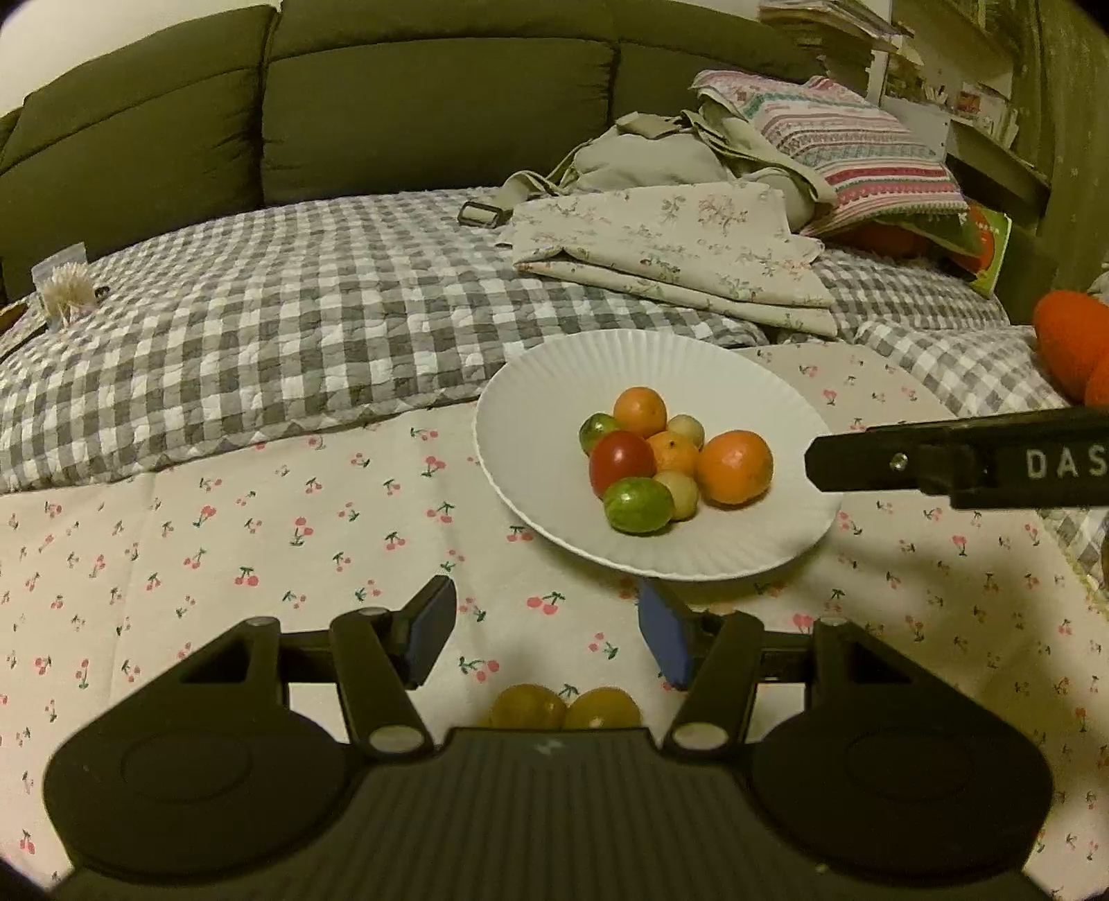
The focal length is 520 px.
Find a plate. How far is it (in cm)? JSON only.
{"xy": [533, 408], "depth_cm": 31.1}
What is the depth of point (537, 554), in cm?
26.3
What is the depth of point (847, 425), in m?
0.345
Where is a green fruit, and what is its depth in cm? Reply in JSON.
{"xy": [637, 504], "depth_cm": 23.6}
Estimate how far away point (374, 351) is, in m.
0.332
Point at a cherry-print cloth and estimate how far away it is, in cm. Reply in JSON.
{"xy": [117, 580], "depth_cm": 22.4}
